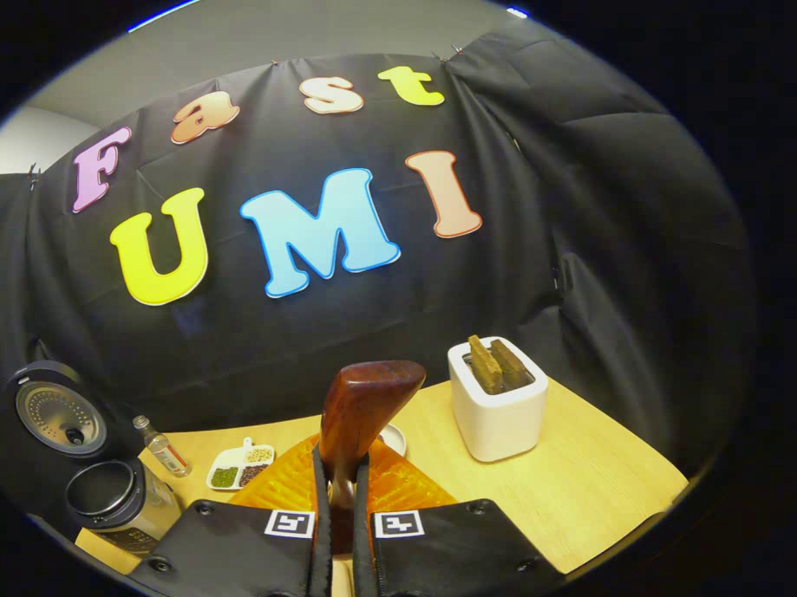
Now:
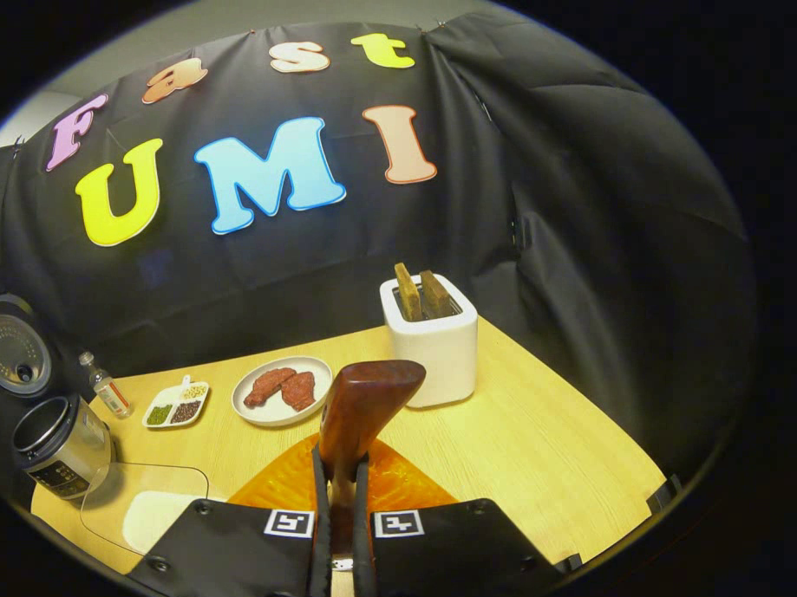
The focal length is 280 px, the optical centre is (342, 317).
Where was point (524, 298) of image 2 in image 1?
[567, 340]
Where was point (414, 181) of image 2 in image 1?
[462, 234]
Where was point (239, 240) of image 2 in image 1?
[294, 303]
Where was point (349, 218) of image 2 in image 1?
[402, 276]
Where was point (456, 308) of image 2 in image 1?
[530, 378]
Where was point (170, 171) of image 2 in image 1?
[214, 225]
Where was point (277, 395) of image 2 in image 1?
hidden
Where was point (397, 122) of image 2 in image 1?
[440, 170]
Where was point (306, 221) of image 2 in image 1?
[361, 282]
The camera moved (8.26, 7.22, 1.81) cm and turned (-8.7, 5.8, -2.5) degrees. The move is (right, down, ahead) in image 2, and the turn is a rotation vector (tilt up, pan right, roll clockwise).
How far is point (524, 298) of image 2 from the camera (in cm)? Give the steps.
Same point in image 1: (567, 340)
Lens distortion: too large to triangulate
Depth by eye ~ 73.8 cm
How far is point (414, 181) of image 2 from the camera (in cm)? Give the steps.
Same point in image 1: (462, 234)
Lens distortion: too large to triangulate
Depth by eye ~ 72.3 cm
